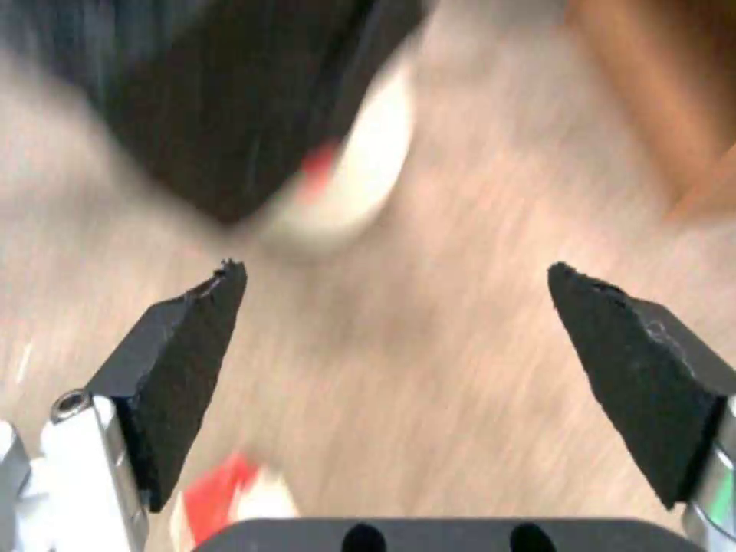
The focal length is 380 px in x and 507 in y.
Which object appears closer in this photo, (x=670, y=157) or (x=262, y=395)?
(x=262, y=395)

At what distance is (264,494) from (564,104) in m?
0.682

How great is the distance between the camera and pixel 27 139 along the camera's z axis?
526 millimetres

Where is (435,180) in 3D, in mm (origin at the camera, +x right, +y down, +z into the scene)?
(102, -111, 577)

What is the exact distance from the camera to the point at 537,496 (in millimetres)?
416

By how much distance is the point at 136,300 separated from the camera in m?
0.453

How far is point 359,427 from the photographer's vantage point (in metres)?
0.425

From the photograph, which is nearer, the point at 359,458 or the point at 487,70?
the point at 359,458

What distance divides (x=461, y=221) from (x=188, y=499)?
43.0 centimetres

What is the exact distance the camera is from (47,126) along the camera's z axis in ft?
1.770

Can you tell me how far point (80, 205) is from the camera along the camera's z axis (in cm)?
49.5

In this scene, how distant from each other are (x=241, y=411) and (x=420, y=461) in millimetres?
206

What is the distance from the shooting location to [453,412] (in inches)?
17.43

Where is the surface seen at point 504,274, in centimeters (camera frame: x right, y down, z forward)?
(18.9, -0.2, 52.5)

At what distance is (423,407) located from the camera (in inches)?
17.35

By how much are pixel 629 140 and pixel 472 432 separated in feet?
1.659

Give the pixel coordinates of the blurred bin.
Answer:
[215, 99]
